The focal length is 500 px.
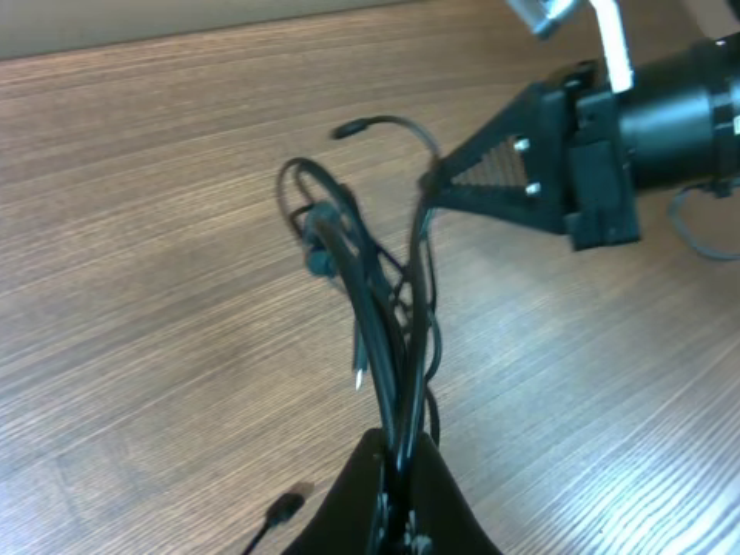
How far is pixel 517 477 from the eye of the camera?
16.48 inches

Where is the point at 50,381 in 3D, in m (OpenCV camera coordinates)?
(-0.206, 0.067, 0.333)

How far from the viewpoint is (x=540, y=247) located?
503mm

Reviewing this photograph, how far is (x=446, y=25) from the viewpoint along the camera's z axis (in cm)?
55.4

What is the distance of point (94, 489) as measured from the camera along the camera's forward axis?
323 millimetres

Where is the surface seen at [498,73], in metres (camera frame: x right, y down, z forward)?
(0.147, -0.233, 0.560)

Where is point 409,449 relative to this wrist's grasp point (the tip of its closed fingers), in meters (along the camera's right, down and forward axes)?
(0.002, -0.005, -0.012)

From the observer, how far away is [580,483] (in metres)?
0.436

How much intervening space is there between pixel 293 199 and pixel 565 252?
28.4cm

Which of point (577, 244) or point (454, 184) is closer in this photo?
point (577, 244)

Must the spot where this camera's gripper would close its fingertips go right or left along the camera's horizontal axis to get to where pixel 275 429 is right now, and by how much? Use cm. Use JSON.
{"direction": "left", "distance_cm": 7.4}

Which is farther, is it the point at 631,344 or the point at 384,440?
the point at 631,344

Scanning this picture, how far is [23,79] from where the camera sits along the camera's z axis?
15.20 inches

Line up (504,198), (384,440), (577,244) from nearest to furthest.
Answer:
1. (384,440)
2. (577,244)
3. (504,198)

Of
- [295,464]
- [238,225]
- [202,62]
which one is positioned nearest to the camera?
[295,464]

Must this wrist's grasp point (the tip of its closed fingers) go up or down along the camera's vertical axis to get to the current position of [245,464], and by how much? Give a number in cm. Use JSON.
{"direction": "down", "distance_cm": 9.7}

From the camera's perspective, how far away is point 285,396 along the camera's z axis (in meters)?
0.378

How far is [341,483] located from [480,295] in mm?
405

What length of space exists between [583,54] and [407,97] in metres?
0.286

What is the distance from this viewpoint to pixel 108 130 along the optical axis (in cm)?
39.5

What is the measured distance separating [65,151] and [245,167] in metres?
0.128

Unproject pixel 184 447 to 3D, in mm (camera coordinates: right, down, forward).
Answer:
(-125, 116, 346)

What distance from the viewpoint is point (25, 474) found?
1.032 ft

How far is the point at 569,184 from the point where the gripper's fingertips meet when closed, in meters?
0.163

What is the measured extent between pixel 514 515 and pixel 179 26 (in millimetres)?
504

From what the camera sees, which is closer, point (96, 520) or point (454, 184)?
point (454, 184)

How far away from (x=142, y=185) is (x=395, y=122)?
23.5 centimetres
